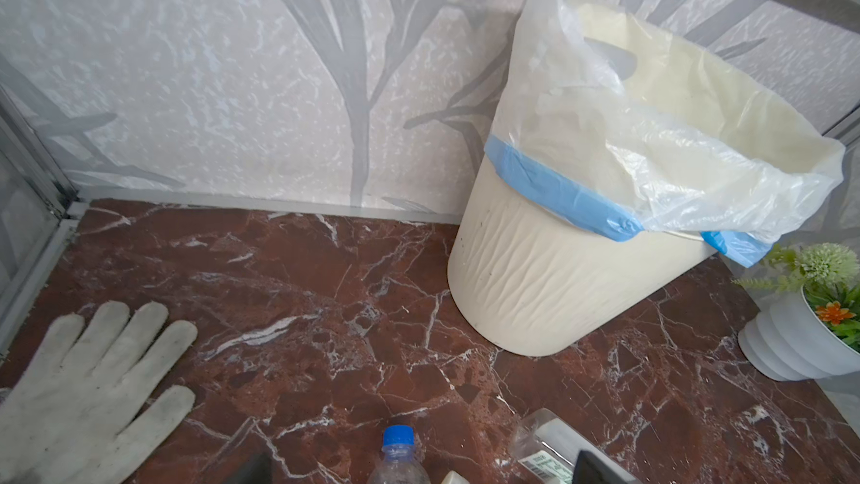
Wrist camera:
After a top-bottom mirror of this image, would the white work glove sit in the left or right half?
left
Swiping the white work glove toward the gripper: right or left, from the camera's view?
right
